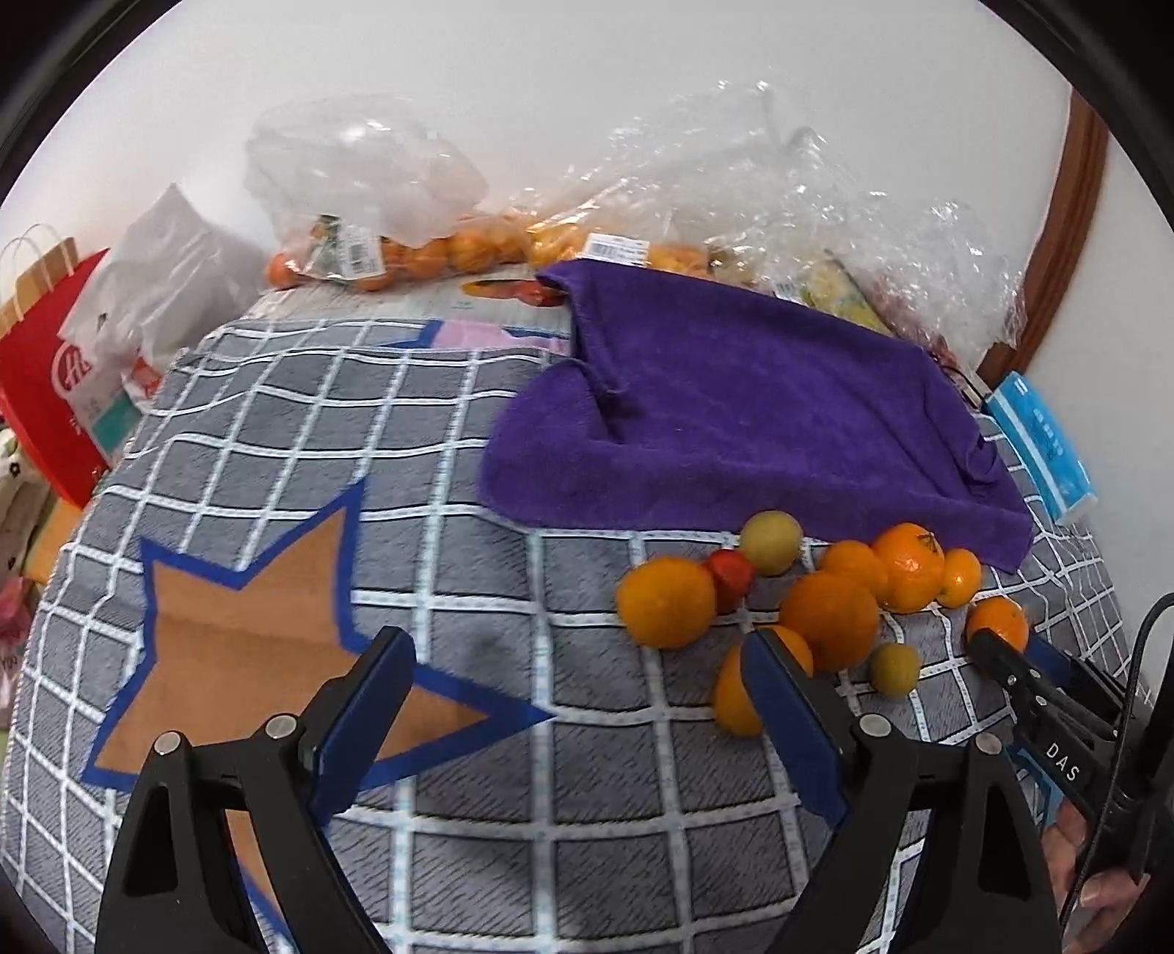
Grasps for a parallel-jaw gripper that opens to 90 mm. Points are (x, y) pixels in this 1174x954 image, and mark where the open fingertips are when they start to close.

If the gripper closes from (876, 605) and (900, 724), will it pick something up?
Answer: No

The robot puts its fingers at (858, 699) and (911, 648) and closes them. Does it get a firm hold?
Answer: Yes

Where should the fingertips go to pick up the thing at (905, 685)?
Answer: [[846, 665], [923, 682]]

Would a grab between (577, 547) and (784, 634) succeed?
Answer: Yes

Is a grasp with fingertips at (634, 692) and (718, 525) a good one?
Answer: No

